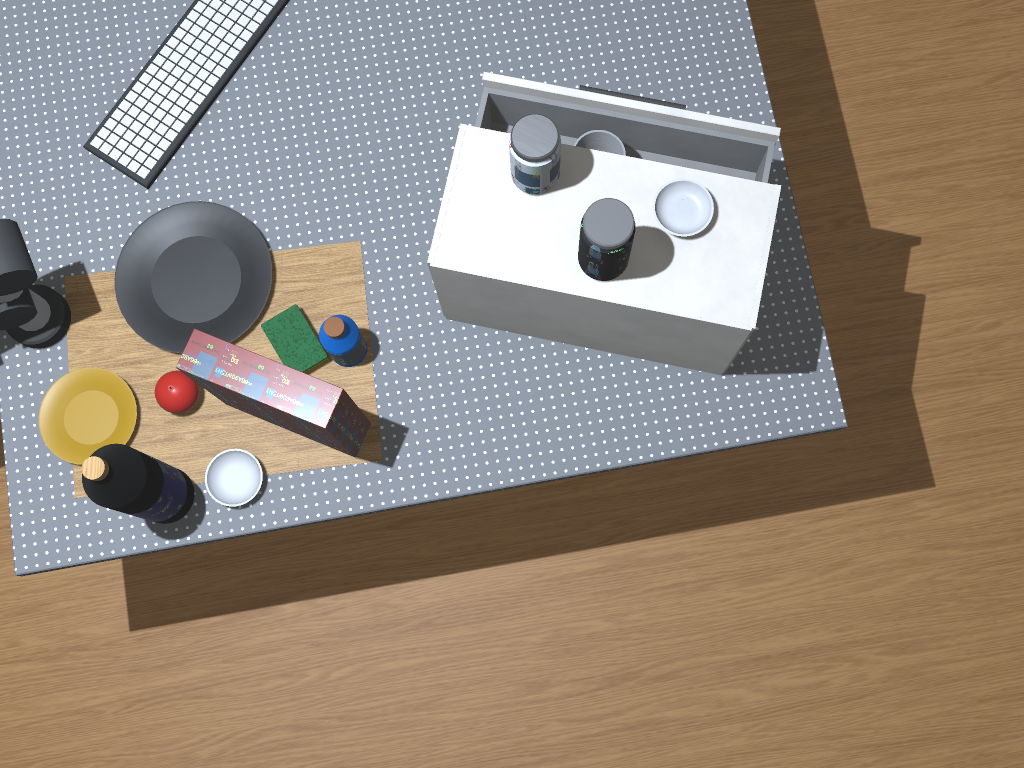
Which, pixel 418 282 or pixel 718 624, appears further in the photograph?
pixel 718 624

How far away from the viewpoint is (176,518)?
6.078ft

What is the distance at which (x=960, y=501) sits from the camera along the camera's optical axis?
247.6cm

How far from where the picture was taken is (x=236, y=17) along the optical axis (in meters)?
2.02

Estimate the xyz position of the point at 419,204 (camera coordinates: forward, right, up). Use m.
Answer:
(1.964, -0.149, 0.289)

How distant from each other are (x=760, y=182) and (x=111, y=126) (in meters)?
1.05

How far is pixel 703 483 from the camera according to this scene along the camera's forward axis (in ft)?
8.19

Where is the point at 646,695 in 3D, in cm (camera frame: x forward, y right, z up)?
(241.5, 26.6, -61.7)

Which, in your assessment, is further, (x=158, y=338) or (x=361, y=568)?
(x=361, y=568)

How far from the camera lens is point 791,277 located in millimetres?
1923

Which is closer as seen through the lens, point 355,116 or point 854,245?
point 355,116

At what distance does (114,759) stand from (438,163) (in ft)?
4.47

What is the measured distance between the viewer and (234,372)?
1.64m

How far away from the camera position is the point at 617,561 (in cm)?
246.9

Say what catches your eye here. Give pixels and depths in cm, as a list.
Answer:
- bowl [233, 477]: 187.6 cm

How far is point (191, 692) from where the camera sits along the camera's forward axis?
243.9 cm

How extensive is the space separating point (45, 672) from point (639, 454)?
136.0 centimetres

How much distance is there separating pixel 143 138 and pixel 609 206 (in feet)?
2.90
